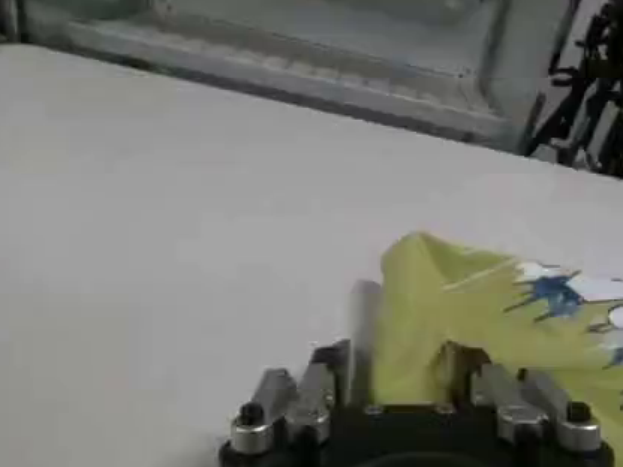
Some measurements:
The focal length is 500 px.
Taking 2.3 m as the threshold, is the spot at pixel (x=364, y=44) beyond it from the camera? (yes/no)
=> no
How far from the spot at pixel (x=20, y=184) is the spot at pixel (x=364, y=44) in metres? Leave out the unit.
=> 1.144
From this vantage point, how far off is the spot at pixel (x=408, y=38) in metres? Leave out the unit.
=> 1.296
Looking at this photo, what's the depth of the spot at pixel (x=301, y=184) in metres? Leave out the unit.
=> 0.403
